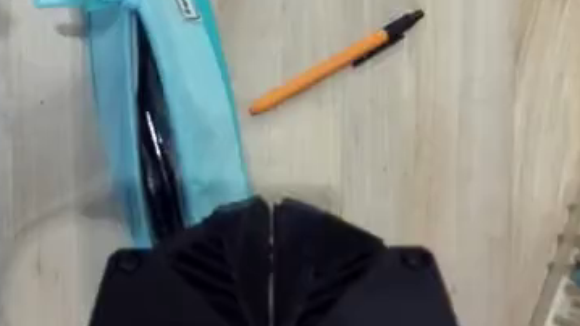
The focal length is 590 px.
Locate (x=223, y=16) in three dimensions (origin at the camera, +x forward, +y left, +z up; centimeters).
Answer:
(41.5, 4.7, 10.3)

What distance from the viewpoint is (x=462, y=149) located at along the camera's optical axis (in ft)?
1.488

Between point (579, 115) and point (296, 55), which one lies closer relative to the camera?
point (296, 55)

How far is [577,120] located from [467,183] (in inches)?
4.11

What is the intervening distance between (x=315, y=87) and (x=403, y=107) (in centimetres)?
6.8

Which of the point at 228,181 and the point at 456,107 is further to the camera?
the point at 456,107

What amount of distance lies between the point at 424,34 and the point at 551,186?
15.6cm

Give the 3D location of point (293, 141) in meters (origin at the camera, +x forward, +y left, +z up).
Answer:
(0.426, -0.002, 0.016)

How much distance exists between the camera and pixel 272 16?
42.2 centimetres

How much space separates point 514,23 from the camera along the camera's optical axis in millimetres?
461

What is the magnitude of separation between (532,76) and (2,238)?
1.325ft

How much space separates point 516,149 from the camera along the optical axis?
462 mm

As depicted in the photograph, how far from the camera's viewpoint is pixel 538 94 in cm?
46.6

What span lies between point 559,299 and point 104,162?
13.85 inches

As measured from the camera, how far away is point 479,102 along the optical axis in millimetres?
456

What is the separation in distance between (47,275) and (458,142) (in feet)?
1.020

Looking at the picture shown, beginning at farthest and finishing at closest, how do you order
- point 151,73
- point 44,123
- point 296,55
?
point 296,55, point 44,123, point 151,73

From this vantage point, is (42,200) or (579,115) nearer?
(42,200)

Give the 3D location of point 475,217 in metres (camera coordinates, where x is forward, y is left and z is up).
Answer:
(0.457, -0.141, -0.042)

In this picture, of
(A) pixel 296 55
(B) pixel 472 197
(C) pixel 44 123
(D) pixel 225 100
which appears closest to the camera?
(D) pixel 225 100

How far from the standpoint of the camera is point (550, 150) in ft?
1.537

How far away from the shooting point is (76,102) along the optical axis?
0.396 metres

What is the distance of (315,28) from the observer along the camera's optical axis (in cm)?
42.9
